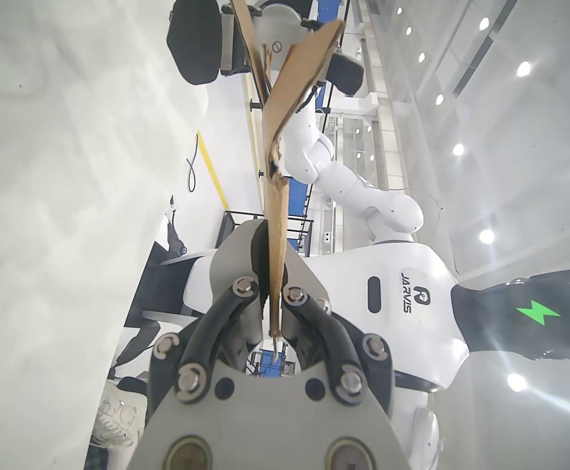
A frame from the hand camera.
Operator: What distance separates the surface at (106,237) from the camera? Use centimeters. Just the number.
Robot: 30.7
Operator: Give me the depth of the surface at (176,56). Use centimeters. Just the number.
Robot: 15.2
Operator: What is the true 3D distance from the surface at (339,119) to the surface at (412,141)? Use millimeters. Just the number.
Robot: 2048
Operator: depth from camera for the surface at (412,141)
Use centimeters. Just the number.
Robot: 495.7
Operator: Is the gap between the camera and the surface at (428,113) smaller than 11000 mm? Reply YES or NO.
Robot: YES
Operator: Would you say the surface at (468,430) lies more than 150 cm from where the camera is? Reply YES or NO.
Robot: YES
